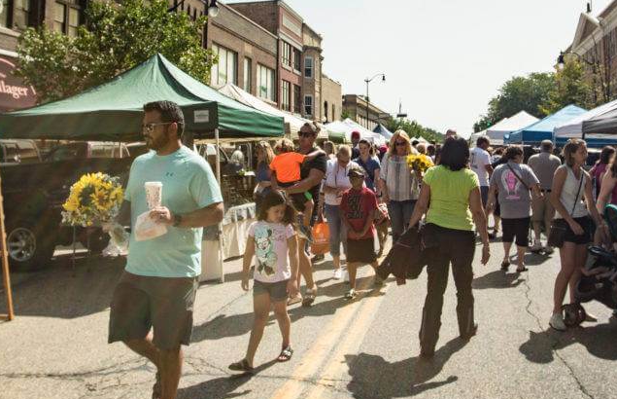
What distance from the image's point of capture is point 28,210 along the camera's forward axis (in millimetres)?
8517

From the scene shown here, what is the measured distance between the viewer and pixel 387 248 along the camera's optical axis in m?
10.2

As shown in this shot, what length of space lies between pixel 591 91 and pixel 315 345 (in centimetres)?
4480

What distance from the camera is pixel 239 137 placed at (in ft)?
36.7

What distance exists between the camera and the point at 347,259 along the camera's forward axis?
22.4ft

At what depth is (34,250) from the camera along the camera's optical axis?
8.54 meters

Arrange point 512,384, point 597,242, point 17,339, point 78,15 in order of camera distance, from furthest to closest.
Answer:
point 78,15, point 597,242, point 17,339, point 512,384

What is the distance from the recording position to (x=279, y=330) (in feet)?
18.2

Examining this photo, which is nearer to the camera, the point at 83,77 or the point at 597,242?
the point at 597,242

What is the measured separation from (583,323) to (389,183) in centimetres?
312

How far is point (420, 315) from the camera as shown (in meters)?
6.09

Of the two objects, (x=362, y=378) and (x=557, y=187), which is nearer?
(x=362, y=378)

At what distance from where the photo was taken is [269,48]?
39761 millimetres

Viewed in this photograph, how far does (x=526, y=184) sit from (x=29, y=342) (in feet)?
23.1

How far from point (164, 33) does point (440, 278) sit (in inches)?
517

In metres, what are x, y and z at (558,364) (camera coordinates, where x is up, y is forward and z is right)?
(-1.32, 4.66, 2.01)

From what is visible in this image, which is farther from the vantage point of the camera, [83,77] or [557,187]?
[83,77]

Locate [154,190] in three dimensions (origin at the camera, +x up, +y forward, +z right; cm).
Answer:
(6, 314, -91)

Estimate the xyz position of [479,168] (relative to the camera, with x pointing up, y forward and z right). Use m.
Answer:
(0.62, 10.76, 3.29)

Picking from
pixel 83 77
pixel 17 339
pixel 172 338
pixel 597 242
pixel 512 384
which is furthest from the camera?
pixel 83 77

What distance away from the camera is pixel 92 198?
22.3 feet

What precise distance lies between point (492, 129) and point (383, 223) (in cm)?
2197

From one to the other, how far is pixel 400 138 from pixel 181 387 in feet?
16.3
